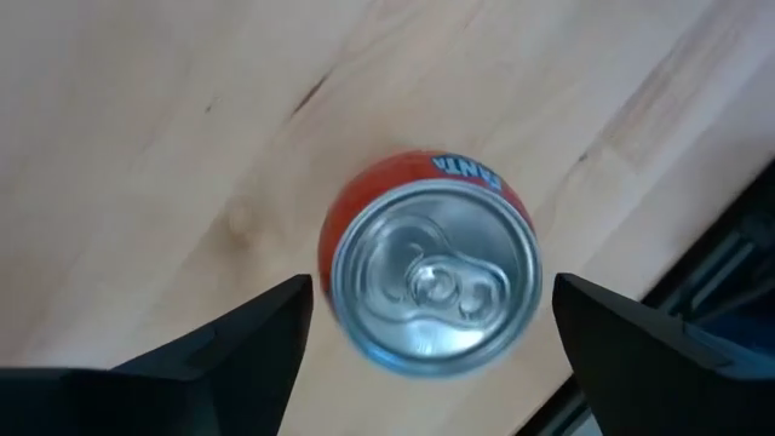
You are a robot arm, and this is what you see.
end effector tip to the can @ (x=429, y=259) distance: 1 centimeter
